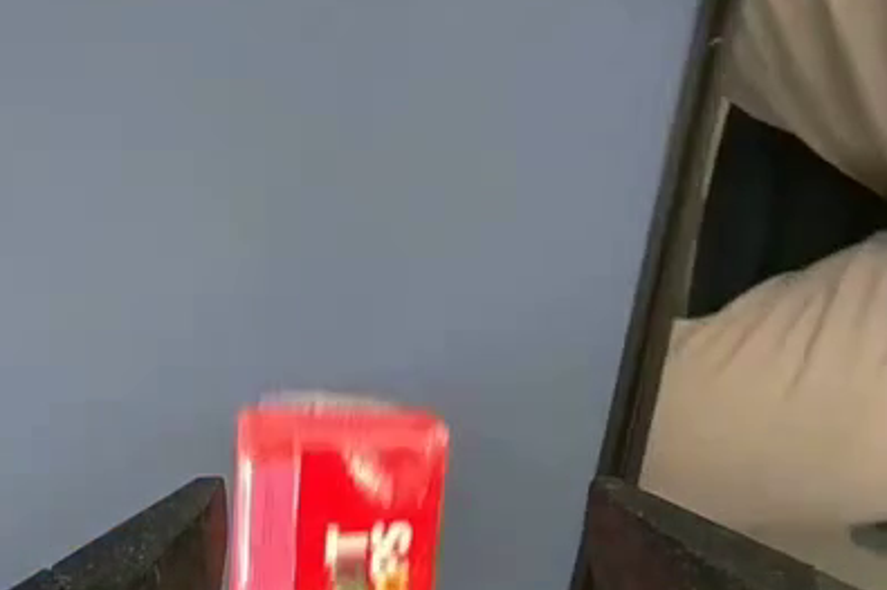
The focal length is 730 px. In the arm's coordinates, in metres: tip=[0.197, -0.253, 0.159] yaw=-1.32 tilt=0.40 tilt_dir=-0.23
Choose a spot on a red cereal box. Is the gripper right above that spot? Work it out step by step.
Red cereal box: pixel (340, 461)
Going straight down, the gripper lands at: (348, 471)
Gap right in the image ≈ -0.001 m
Gap up in the image ≈ 0.002 m
Image right, in the arm's axes = (cos(yaw), sin(yaw)) = (cos(-1.32), sin(-1.32)) = (0.248, -0.969)
Image up, in the arm's axes = (-sin(yaw), cos(yaw)) = (0.969, 0.248)
Move = gap right × image right + gap up × image up = -0.001 × (0.248, -0.969) + 0.002 × (0.969, 0.248) = (0.002, 0.001) m
Target = tip + move = (0.197, -0.253) + (0.002, 0.001) = (0.199, -0.252) m
Distance to move = √(0.002² + 0.001²) = 0.002 m
Lined up (within 0.02 m)? 0.002 < 0.02, so yes
